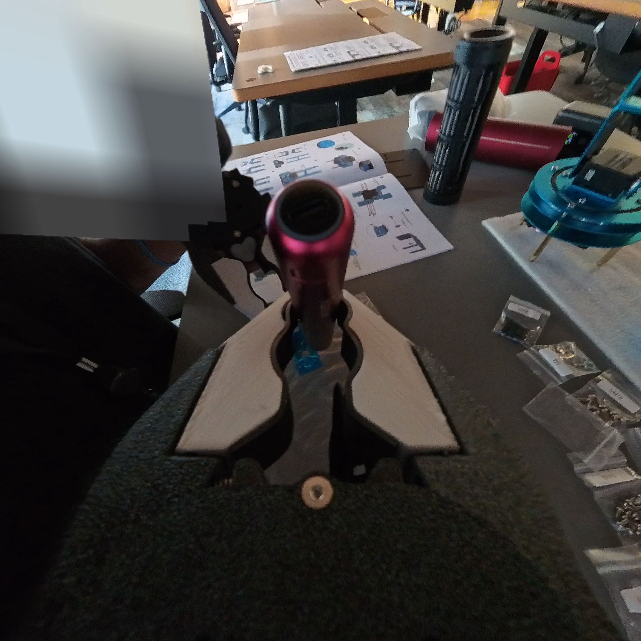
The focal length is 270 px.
> What distance separates the black bit holder at (461, 114) from the camera? [centimeters]
32.6 cm.
> Compute the depth difference, the spot at pixel (464, 158) minus the held bracket at (305, 361). [centimeters]
12.5 cm.
> Estimate the camera's range to the magenta case at (503, 142). [centimeters]
42.5 cm.
> Hey, which is nearer the camera, the spot at pixel (524, 18) or the magenta electric screwdriver at (308, 249)?
The magenta electric screwdriver at (308, 249).
> is the spot at pixel (16, 582) more distant from the lens than the spot at pixel (154, 438)
Yes.
> Ranking the spot at pixel (17, 489) and the spot at pixel (444, 392) by distance from the camera, which comes out farther?
The spot at pixel (17, 489).
> From this vantage point, how far off is the spot at pixel (422, 90)? [centimeters]
102.2 cm.
